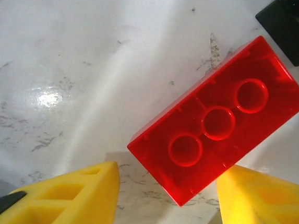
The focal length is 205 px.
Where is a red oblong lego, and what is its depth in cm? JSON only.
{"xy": [219, 123], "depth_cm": 7.7}
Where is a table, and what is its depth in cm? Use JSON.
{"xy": [78, 47], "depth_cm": 9.3}
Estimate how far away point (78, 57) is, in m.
0.09
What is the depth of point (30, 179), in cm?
9.9
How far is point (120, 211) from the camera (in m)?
0.10
